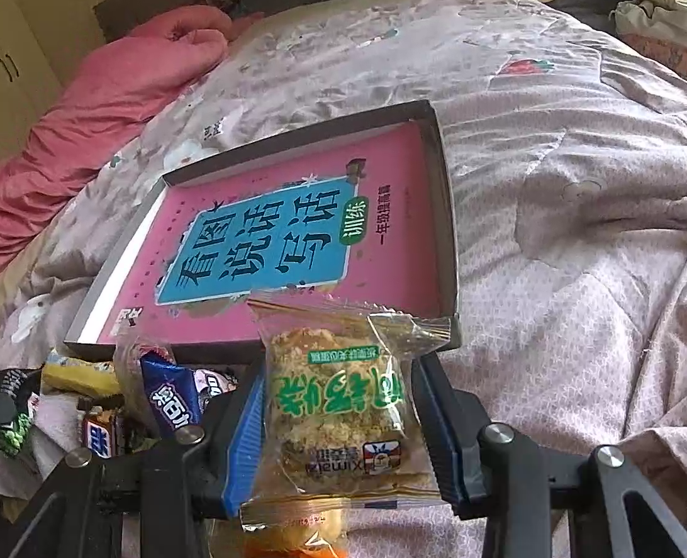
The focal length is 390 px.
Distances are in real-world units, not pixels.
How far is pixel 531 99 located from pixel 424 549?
36.4 centimetres

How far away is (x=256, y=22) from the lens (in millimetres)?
1640

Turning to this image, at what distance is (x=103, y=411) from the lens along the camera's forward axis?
0.204 m

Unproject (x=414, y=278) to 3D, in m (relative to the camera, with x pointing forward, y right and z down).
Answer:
(0.222, 0.041, 0.000)

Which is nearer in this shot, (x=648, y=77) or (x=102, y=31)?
(x=648, y=77)

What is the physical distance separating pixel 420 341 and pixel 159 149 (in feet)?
1.927

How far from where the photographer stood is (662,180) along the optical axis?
18.4 cm

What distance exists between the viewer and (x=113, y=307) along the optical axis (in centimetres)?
31.1

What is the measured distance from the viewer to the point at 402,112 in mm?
315

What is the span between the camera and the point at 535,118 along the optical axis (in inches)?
10.81

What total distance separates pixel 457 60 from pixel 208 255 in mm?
411

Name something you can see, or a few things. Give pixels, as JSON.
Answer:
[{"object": "tray", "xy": [442, 223]}, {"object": "clear green-lettered pastry packet", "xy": [340, 402]}]

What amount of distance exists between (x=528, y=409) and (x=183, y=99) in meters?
0.907

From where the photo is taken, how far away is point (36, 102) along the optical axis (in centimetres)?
192.7

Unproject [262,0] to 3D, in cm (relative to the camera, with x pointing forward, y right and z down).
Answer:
(161.7, -43.1, -145.6)

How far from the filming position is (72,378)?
22.1 cm

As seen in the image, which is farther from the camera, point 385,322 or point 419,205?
point 419,205

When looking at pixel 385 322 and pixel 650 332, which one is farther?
pixel 650 332
